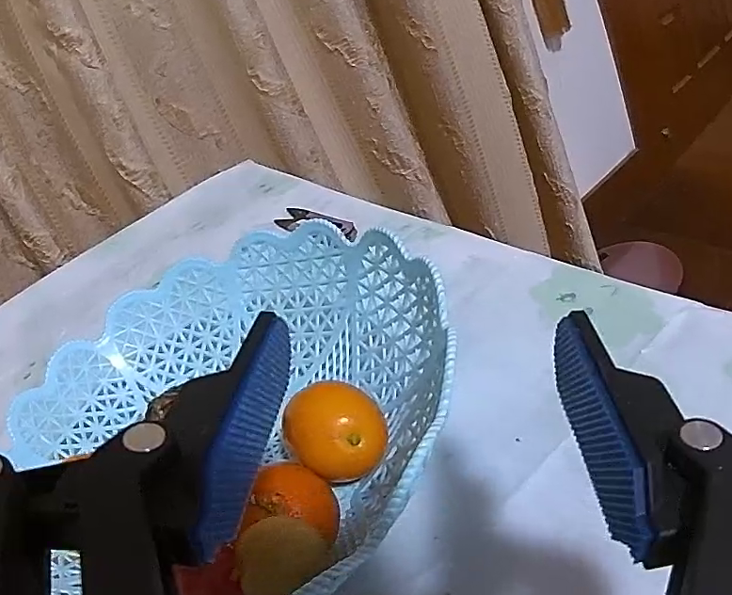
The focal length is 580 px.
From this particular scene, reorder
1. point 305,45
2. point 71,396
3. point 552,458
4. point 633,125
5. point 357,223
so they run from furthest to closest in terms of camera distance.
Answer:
point 633,125 → point 305,45 → point 357,223 → point 71,396 → point 552,458

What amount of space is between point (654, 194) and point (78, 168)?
4.829 feet

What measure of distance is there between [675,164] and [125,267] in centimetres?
164.3

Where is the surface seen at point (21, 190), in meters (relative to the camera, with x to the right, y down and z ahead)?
(-0.432, -0.110, 0.620)

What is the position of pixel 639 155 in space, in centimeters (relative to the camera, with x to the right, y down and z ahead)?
(77.4, -38.0, 147.1)

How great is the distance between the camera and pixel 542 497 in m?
0.174

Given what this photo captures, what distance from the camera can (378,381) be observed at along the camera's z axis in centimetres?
23.4

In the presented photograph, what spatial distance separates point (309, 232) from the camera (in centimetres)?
26.8

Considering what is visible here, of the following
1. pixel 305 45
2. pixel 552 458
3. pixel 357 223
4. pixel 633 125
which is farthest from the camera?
pixel 633 125

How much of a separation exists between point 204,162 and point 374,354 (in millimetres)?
673

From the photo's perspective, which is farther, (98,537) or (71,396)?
(71,396)

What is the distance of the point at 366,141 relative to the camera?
89.6 centimetres

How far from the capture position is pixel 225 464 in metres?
0.089

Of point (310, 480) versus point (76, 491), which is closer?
point (76, 491)

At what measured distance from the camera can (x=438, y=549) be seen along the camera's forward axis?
174 millimetres

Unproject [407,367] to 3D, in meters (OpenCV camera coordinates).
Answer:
(0.015, 0.026, 0.216)

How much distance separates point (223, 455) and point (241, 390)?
15 mm

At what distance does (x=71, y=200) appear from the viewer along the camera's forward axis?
738 mm

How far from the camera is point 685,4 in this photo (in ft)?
4.665

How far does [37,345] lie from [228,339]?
0.255m

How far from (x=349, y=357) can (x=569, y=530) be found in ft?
0.412

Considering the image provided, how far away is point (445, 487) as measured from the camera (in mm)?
193

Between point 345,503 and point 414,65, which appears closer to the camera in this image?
point 345,503
